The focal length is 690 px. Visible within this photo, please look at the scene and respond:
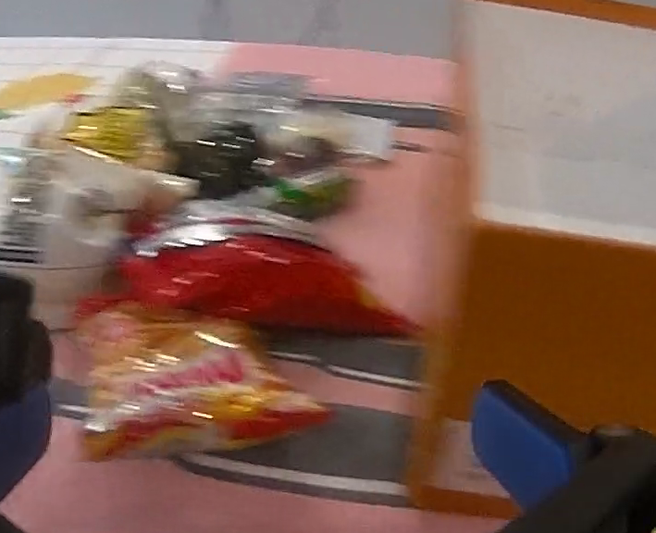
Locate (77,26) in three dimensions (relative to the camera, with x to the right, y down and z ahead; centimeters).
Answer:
(-67.7, -65.2, 172.1)

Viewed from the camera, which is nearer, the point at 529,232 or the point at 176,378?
the point at 529,232

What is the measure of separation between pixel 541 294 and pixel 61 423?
19.2cm

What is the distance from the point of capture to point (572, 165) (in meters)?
0.454

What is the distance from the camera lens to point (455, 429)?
209mm

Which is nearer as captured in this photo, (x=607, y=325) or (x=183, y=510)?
(x=607, y=325)

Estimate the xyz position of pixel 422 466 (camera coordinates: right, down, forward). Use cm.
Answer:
(3.2, 6.6, 22.3)

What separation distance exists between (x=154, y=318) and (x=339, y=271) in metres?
0.083

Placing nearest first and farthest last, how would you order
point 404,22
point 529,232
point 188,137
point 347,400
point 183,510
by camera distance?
point 529,232
point 183,510
point 347,400
point 188,137
point 404,22

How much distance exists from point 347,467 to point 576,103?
305 mm

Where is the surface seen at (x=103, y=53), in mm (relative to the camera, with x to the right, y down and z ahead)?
(-217, -207, 627)

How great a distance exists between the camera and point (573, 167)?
0.451m

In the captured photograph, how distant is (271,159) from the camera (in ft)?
1.363

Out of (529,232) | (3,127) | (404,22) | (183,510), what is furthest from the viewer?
(404,22)

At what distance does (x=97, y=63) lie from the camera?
60.7 centimetres

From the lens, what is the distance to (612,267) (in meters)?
0.167

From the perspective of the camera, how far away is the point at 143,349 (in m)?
0.248

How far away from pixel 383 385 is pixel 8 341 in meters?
0.207

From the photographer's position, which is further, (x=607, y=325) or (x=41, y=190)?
(x=41, y=190)

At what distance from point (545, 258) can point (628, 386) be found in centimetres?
5.4

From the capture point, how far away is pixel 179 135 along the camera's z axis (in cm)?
41.8

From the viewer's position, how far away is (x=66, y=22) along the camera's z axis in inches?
67.58

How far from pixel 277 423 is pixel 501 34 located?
30.1cm
